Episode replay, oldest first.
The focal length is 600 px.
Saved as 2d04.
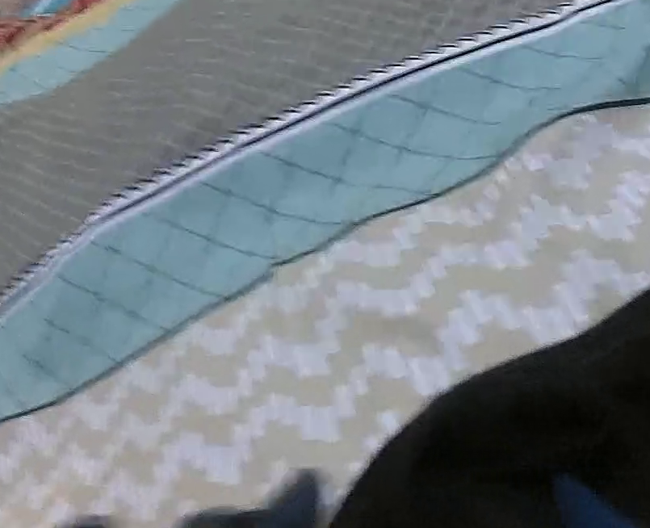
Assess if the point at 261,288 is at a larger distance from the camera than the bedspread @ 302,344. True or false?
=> true
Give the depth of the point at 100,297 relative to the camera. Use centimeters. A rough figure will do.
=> 31
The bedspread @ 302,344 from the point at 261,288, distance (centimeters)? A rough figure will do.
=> 5
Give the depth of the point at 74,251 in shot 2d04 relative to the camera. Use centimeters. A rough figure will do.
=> 33
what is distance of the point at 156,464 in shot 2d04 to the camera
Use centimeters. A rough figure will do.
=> 21
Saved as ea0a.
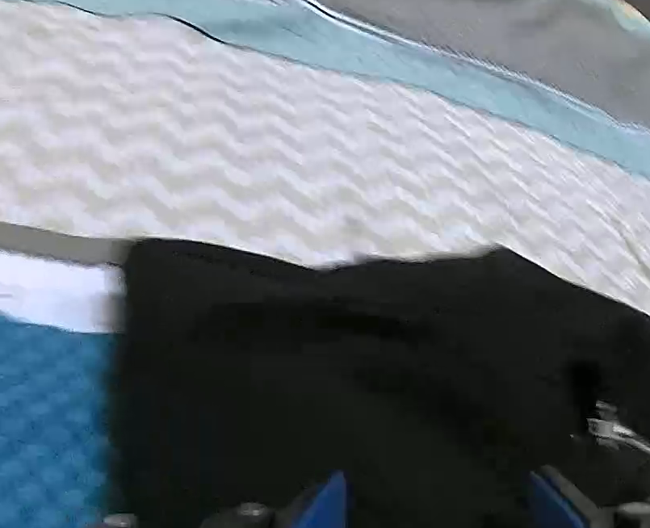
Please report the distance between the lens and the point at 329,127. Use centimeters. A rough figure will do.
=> 43
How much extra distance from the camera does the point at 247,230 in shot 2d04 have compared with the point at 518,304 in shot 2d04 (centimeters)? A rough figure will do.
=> 11
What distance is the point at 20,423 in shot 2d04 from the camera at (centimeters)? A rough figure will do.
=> 30
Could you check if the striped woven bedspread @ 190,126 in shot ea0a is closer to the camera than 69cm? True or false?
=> true
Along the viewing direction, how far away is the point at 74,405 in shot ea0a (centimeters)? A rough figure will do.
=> 21
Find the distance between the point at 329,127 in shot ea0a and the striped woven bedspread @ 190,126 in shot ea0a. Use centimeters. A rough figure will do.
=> 11
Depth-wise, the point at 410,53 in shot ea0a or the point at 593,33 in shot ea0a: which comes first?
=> point at 410,53 in shot ea0a
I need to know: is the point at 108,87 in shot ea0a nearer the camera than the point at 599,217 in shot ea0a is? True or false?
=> true
